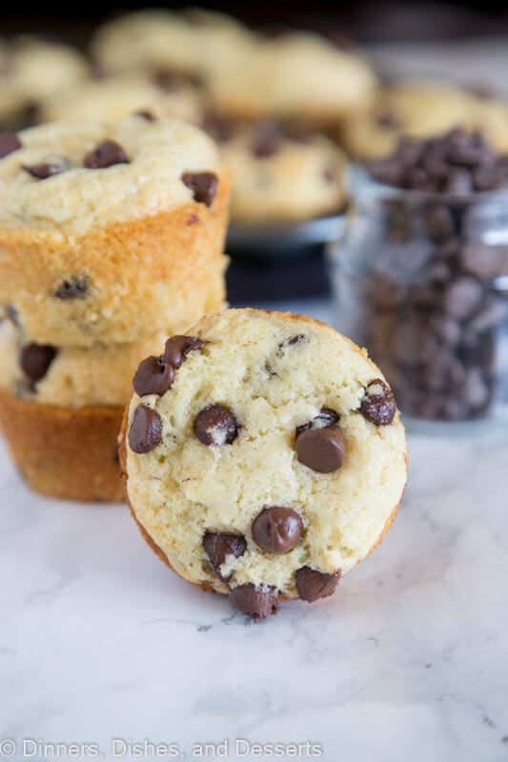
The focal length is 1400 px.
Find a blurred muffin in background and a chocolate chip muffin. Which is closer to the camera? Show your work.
Blurred muffin in background: at (289, 79), depth ≈ 54.4 cm
Chocolate chip muffin: at (263, 455), depth ≈ 27.8 cm
Compare the depths: 27.8 < 54.4
Closer: chocolate chip muffin
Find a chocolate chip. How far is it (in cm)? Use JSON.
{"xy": [277, 529], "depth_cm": 27.3}
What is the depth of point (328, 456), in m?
0.274
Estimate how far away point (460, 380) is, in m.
0.358
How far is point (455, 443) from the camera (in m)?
0.361
